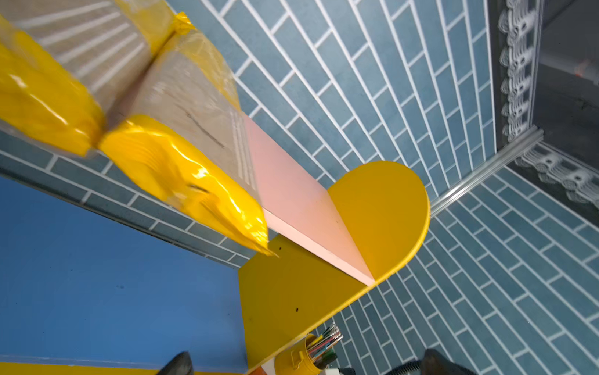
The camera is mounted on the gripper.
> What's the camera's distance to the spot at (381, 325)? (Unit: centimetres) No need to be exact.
76 cm
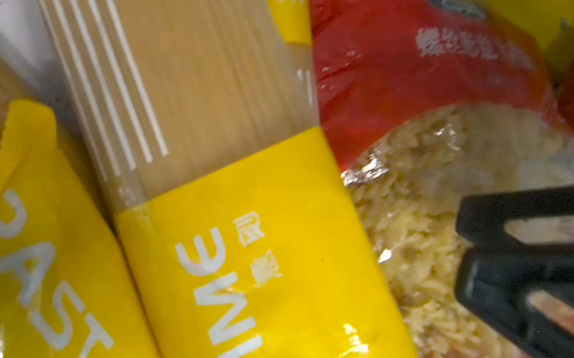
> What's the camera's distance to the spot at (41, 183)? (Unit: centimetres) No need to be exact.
11 cm
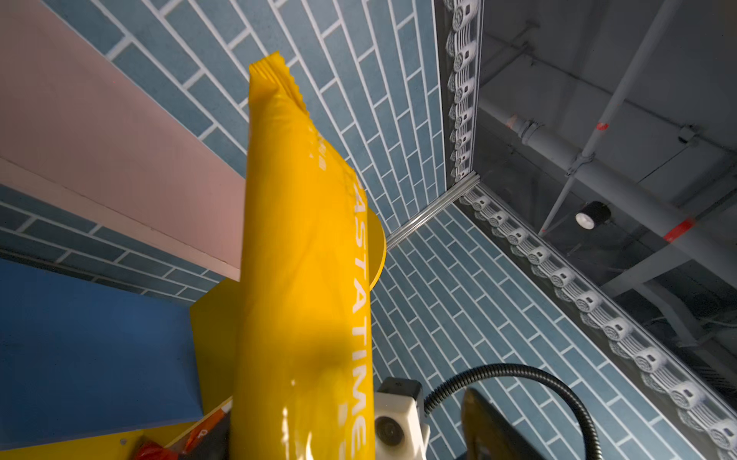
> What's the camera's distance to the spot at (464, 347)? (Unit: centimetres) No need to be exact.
76 cm
